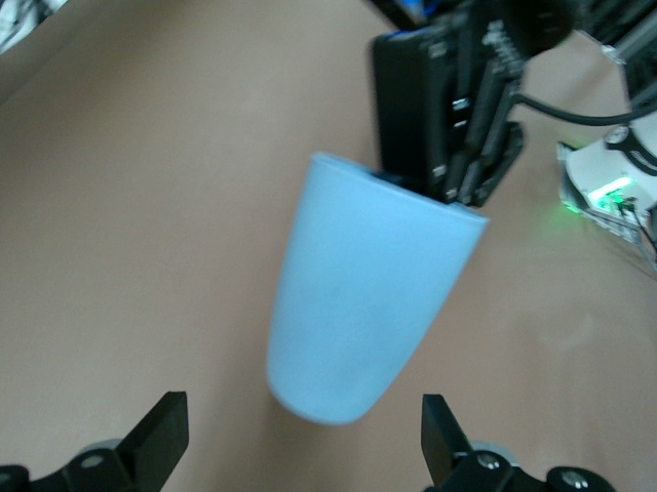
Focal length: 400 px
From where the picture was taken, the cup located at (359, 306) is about 9.1 in away.
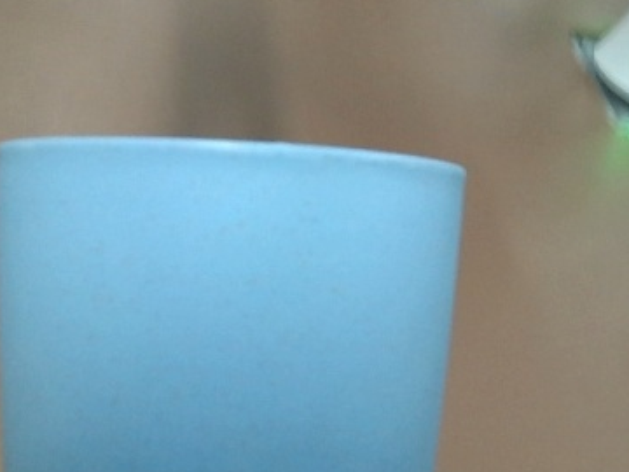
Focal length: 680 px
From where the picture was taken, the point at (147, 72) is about 27.0 in away.
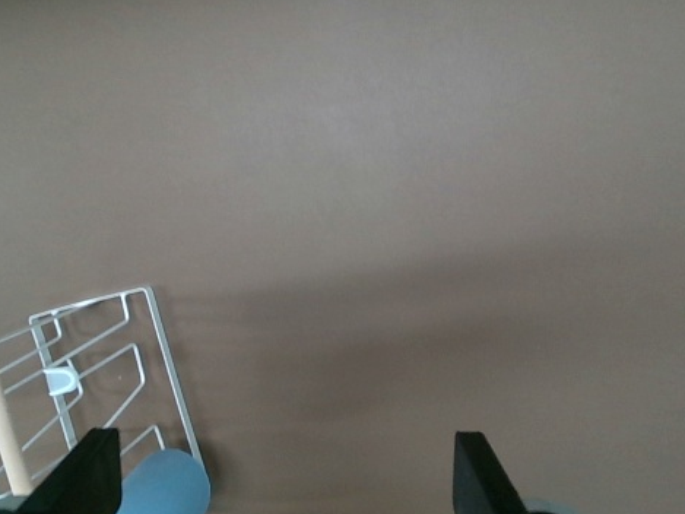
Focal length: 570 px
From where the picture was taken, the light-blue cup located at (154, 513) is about 18.4 in away.
